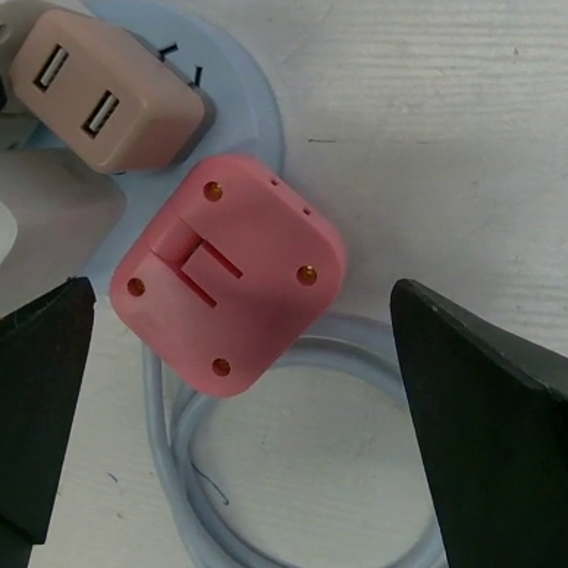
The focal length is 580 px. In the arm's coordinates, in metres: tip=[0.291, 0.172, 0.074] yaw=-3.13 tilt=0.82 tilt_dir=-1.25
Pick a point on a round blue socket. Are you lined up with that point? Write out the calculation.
Round blue socket: at (242, 84)
Where the gripper would land, going straight down: (260, 282)
Error right in the picture ≈ -0.011 m
Error up in the picture ≈ 0.058 m
Picture right, in the arm's axes = (cos(yaw), sin(yaw)) = (cos(-3.13), sin(-3.13)) = (-1.000, -0.012)
Picture up, in the arm's axes = (-sin(yaw), cos(yaw)) = (0.012, -1.000)
Move = error right × picture right + error up × picture up = -0.011 × (-1.000, -0.012) + 0.058 × (0.012, -1.000) = (0.012, -0.058) m
Target = tip + move = (0.291, 0.172) + (0.012, -0.058) = (0.303, 0.114) m
Length of the move = √(0.012² + (-0.058)²) = 0.059 m
Lined up (within 0.02 m)? 0.059 ≥ 0.02, so no
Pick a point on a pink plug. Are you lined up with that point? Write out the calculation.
Pink plug: at (228, 267)
Where the gripper would land, going straight down: (260, 282)
Error right in the picture ≈ -0.010 m
Error up in the picture ≈ 0.003 m
Picture right, in the arm's axes = (cos(yaw), sin(yaw)) = (cos(-3.13), sin(-3.13)) = (-1.000, -0.012)
Picture up, in the arm's axes = (-sin(yaw), cos(yaw)) = (0.012, -1.000)
Move = error right × picture right + error up × picture up = -0.010 × (-1.000, -0.012) + 0.003 × (0.012, -1.000) = (0.010, -0.003) m
Target = tip + move = (0.291, 0.172) + (0.010, -0.003) = (0.301, 0.169) m
Length of the move = √(0.010² + (-0.003)²) = 0.010 m
Lined up (within 0.02 m)? 0.010 < 0.02, so yes
